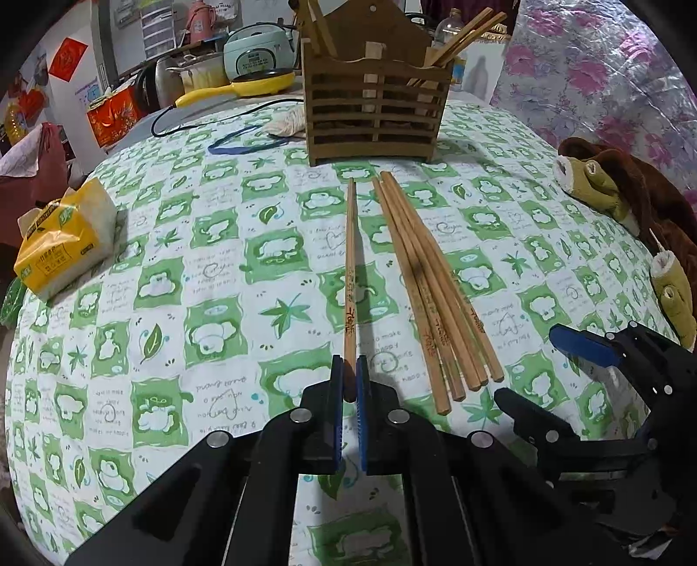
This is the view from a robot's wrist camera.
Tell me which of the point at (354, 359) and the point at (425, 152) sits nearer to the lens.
point at (354, 359)
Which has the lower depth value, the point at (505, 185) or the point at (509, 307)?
point at (509, 307)
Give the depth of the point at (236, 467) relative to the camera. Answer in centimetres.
6.1
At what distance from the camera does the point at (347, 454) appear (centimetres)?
11.7
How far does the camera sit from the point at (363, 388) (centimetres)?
9.7
